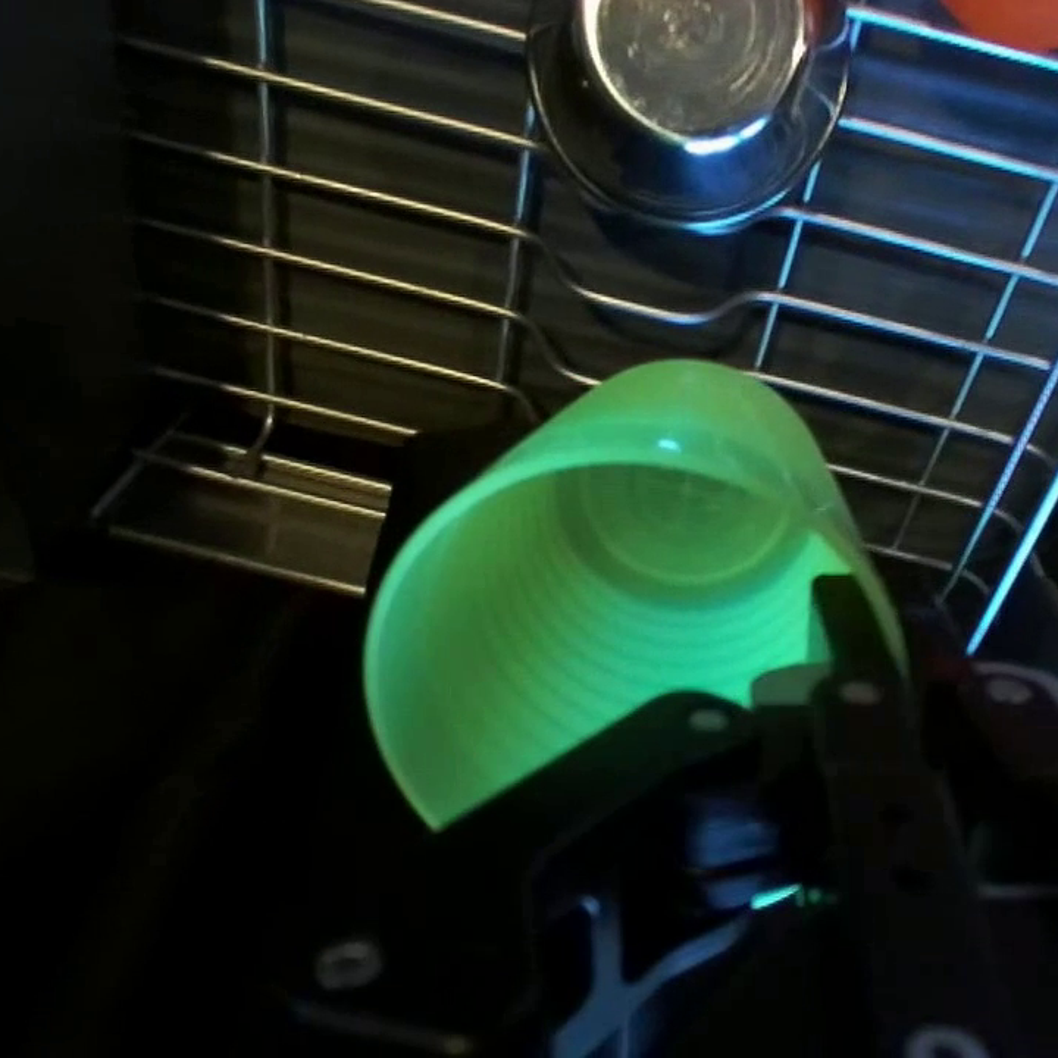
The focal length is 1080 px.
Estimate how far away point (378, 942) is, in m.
0.087
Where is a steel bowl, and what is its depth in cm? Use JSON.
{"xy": [684, 85], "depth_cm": 25.2}
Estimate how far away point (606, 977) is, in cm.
10.7
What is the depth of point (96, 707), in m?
0.399
